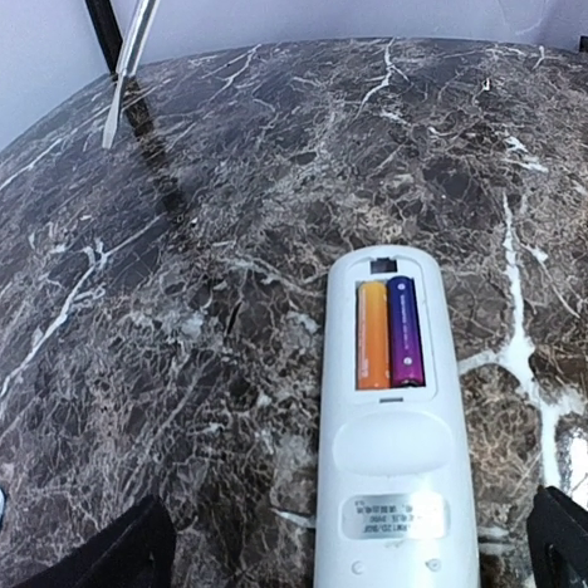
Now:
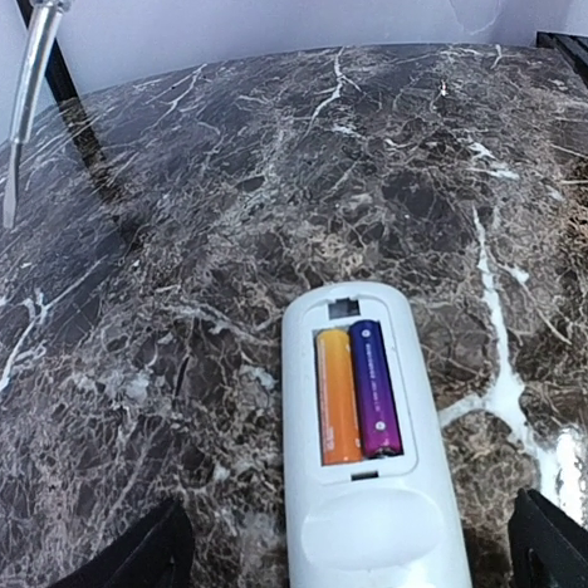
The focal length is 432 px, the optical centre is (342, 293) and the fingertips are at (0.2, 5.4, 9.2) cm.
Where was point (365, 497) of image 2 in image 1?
[390, 417]
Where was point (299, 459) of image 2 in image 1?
[336, 384]
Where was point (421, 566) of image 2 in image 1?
[433, 477]
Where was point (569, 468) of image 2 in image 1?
[568, 421]
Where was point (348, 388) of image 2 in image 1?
[383, 330]
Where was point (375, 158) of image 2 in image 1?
[418, 144]
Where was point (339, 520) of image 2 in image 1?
[367, 434]
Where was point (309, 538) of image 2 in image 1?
[339, 449]
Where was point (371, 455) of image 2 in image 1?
[398, 385]
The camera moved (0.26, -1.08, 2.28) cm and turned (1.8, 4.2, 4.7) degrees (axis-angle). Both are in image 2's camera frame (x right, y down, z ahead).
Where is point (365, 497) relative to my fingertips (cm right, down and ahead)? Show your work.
Same point in image 1: (390, 417)
Lens distortion: too large to triangulate
Depth ≈ 9.5 cm
Right of the camera ≈ 0.5 cm
Down from the camera ≈ 4.9 cm
From the fingertips = (right, down, depth) − fingertips = (0.5, 4.9, 9.5) − (0.2, 5.4, 9.2) = (0.3, -0.5, 0.3) cm
Would the fingertips close on that exact spot? yes
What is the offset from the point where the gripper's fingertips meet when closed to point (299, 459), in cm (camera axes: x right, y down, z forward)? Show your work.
Same point in image 1: (336, 384)
Lens distortion: too large to triangulate
Depth ≈ 10.7 cm
Right of the camera ≈ -1.1 cm
Down from the camera ≈ 4.3 cm
From the fingertips = (right, down, depth) − fingertips = (-1.1, 4.3, 10.7) − (0.2, 5.4, 9.2) = (-1.3, -1.1, 1.5) cm
Would the fingertips close on that exact spot? no
